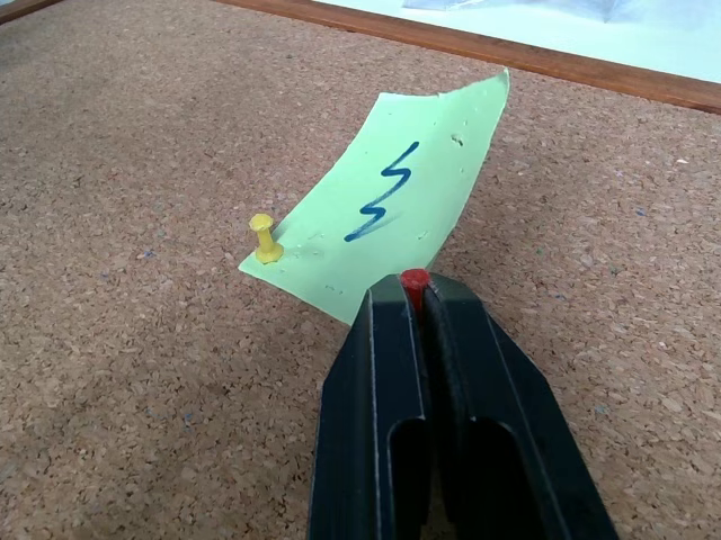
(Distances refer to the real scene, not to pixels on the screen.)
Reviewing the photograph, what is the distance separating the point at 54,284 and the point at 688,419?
6.41 inches

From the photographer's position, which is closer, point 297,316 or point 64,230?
point 297,316

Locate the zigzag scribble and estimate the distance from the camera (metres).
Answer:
[381, 210], 0.139 metres

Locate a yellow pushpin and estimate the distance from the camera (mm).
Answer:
(264, 237), 121 mm

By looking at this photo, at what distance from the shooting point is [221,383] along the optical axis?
0.340 feet

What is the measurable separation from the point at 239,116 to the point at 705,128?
0.17 meters

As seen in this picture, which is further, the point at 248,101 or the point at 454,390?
the point at 248,101

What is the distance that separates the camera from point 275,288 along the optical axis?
12.1cm

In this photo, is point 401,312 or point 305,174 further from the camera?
point 305,174

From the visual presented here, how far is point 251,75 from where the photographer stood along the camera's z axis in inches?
7.68

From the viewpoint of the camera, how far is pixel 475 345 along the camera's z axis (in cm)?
7.1

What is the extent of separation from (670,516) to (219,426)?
0.304 feet

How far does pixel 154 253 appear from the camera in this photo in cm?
13.0

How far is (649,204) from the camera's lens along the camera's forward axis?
0.446ft

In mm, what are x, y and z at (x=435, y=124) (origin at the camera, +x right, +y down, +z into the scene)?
(30, -54, 165)

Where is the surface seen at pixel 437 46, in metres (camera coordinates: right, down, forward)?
(0.038, -0.102, 0.201)

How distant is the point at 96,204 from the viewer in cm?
14.4

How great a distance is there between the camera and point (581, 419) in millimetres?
96

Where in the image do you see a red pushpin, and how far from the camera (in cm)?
(416, 279), 9.7 cm
